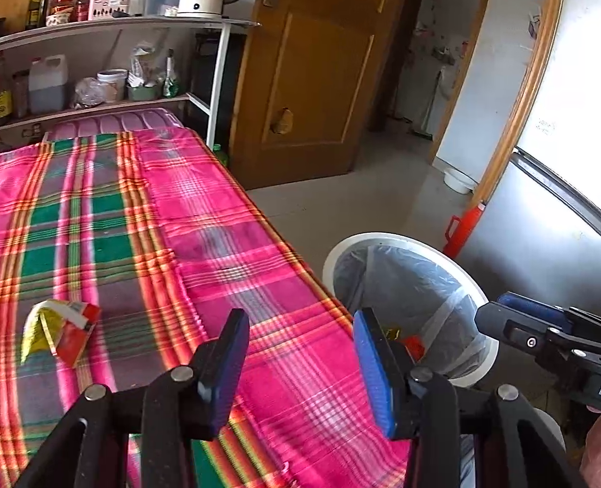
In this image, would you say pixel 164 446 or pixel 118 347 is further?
pixel 118 347

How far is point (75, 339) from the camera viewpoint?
0.473ft

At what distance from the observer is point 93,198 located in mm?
276

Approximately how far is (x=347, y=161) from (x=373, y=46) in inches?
26.65

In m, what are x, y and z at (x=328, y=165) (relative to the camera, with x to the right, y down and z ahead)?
(0.150, -0.425, 1.594)

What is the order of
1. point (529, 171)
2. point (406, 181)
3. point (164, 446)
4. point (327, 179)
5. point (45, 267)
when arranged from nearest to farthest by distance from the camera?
point (164, 446) → point (45, 267) → point (529, 171) → point (327, 179) → point (406, 181)

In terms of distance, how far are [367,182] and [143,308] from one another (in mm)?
1692

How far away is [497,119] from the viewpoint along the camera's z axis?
1.816m

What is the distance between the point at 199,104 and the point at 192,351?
1062mm

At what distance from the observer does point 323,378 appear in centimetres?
18.7

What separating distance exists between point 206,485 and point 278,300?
0.148m

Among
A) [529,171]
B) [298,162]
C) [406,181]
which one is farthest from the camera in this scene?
[406,181]

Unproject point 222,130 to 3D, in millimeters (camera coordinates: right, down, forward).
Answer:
(-325, -473, 1174)

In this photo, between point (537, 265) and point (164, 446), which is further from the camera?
point (537, 265)

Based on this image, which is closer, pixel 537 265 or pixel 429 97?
pixel 537 265

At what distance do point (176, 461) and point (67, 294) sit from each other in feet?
0.677

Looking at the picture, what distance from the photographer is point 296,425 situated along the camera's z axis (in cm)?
15.7

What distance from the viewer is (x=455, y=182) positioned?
6.802 feet

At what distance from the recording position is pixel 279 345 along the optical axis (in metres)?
0.201

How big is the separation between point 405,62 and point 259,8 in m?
2.472

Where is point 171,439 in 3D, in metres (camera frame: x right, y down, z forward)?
(-0.027, 0.042, 0.050)

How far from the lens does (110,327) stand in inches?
6.85

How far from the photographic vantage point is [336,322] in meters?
0.229
